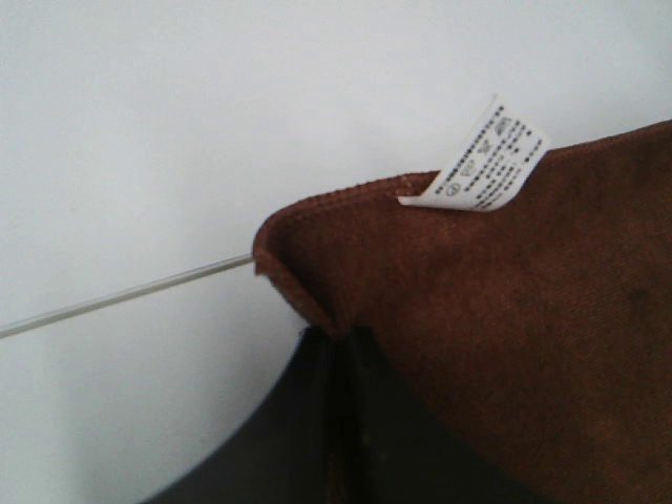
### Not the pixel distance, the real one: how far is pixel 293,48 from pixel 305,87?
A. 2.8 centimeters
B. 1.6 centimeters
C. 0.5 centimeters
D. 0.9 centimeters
A. 2.8 centimeters

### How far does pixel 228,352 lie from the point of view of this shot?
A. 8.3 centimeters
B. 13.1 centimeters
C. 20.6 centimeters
C. 20.6 centimeters

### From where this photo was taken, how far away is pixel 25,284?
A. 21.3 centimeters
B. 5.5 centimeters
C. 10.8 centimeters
A. 21.3 centimeters

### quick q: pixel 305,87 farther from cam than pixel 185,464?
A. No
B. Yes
B. Yes

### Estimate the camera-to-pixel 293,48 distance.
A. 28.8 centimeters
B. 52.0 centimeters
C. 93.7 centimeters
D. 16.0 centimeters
A. 28.8 centimeters

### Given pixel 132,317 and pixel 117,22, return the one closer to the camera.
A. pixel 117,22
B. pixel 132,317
B. pixel 132,317

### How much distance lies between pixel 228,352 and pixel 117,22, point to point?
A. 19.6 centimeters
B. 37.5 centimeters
A. 19.6 centimeters

